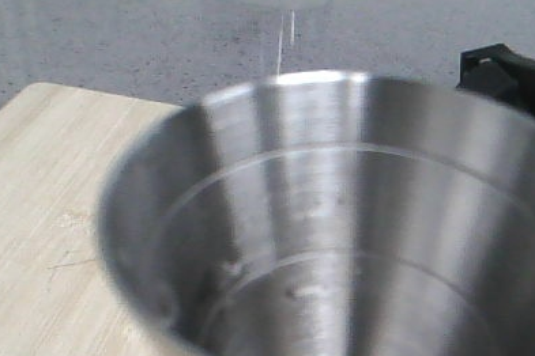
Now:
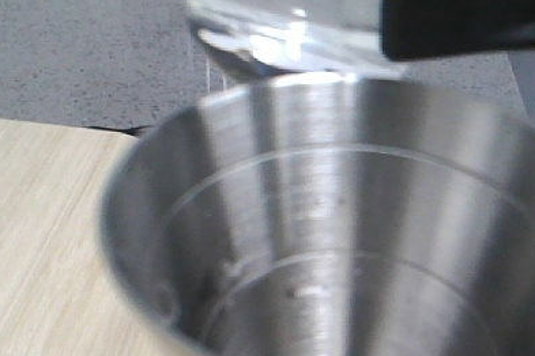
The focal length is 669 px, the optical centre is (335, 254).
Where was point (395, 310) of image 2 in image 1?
moved
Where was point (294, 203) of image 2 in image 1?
moved
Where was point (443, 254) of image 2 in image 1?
moved
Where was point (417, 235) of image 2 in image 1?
moved
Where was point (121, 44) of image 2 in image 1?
[223, 38]
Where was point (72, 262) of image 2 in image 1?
hidden
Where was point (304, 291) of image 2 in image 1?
moved
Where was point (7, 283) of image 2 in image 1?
hidden
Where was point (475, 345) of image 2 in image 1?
on the gripper
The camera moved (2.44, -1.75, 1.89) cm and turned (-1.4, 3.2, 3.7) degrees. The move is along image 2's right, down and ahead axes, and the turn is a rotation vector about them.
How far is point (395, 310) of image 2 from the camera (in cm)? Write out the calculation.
In image 1: it moved, so can't triangulate
Estimated depth: about 11.5 cm
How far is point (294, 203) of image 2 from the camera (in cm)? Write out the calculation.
In image 1: it moved, so can't triangulate
Estimated depth: about 10.6 cm
